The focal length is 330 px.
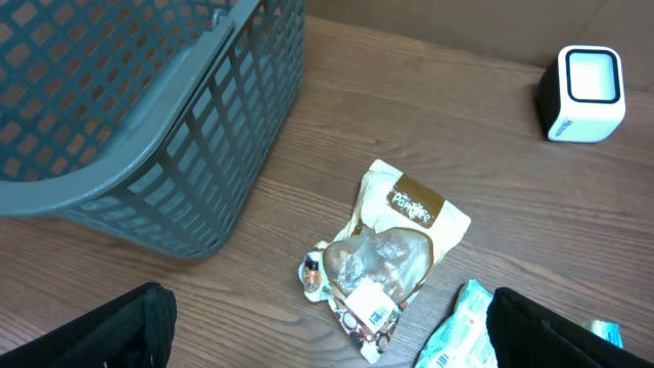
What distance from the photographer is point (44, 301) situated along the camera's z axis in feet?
1.363

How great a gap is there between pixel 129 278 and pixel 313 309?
0.242 meters

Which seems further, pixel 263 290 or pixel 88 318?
pixel 263 290

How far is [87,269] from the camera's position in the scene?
0.433 meters

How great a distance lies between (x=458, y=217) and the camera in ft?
1.487

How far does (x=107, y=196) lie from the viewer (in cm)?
20.5

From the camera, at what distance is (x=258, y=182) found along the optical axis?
1.609ft

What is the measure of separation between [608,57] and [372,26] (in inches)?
15.38

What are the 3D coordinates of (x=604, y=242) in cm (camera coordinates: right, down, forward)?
(36.9, 7.7, 43.9)

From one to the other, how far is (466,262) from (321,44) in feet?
1.525

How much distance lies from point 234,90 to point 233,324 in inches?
10.77

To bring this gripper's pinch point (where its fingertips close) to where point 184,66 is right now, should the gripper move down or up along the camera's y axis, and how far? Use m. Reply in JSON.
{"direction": "up", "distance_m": 0.117}

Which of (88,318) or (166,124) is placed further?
(166,124)

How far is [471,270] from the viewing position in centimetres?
42.5

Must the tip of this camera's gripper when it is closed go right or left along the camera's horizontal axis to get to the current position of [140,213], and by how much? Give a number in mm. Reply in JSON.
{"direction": "left", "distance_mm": 138}

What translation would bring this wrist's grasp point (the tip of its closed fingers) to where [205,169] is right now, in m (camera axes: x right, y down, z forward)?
(-0.107, -0.048, 0.196)

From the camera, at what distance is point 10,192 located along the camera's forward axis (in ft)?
0.642

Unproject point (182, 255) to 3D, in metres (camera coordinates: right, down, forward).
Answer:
(-0.162, 0.078, 0.367)

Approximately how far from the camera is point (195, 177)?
28.9 cm

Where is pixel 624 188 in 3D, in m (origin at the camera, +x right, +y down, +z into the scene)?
(0.431, 0.005, 0.478)

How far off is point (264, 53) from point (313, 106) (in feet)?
0.715

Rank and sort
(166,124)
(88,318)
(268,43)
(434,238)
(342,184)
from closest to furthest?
(88,318) < (166,124) < (268,43) < (434,238) < (342,184)

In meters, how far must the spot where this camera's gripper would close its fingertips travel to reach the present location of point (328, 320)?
0.331

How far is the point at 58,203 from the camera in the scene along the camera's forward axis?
0.615ft

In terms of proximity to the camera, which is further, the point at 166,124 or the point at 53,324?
the point at 53,324

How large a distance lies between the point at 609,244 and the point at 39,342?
57.4cm

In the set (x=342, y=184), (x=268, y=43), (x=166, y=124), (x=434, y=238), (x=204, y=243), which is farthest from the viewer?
(x=342, y=184)
